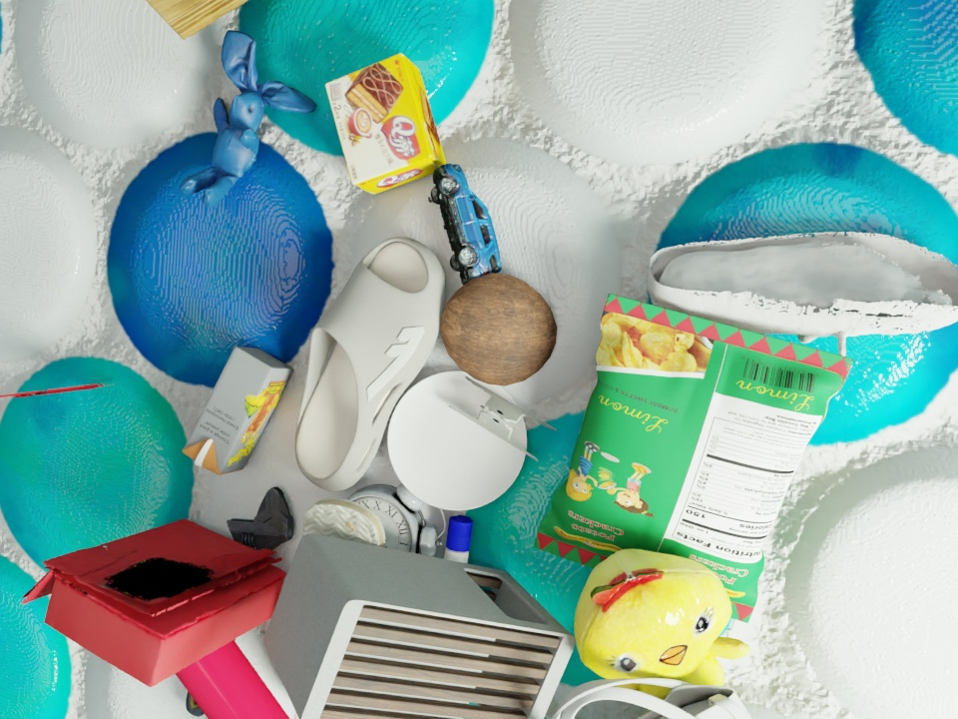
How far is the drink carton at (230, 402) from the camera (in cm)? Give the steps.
Edge pixels: (267, 353), (208, 470)
Real size parallel to the image plane ≈ 13.5 cm
Size in pixels = √((267 - 208)² + (470 - 353)²) = 131 px
Focal length ≈ 920 px
Distance = focal length · real size / size in pixels = 920 · 13.5 / 131 = 94.8 cm
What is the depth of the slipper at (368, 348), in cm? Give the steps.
Edge pixels: (424, 245), (302, 473)
Real size parallel to the image plane ≈ 25.1 cm
Size in pixels = √((424 - 302)² + (473 - 245)²) = 259 px
Distance = focal length · real size / size in pixels = 920 · 25.1 / 259 = 89.2 cm
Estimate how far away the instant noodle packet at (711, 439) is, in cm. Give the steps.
Edge pixels: (818, 350), (737, 620)
Real size parallel to the image plane ≈ 24.5 cm
Size in pixels = √((818 - 737)² + (620 - 350)²) = 282 px
Distance = focal length · real size / size in pixels = 920 · 24.5 / 282 = 79.9 cm
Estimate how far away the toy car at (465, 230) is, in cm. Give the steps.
Edge pixels: (445, 164), (482, 276)
Real size parallel to the image plane ≈ 11.2 cm
Size in pixels = √((482 - 445)² + (276 - 164)²) = 118 px
Distance = focal length · real size / size in pixels = 920 · 11.2 / 118 = 87.3 cm
